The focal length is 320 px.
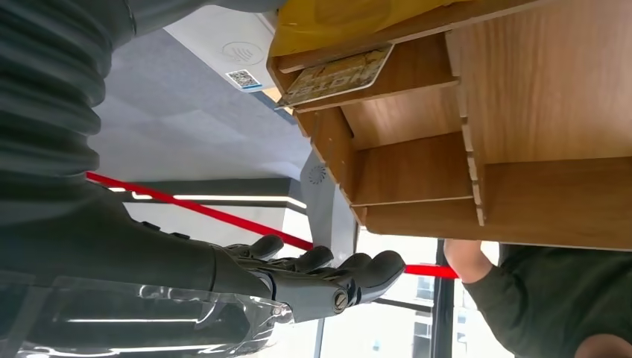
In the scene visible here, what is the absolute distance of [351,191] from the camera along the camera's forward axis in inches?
8.73

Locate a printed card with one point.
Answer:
[339,74]
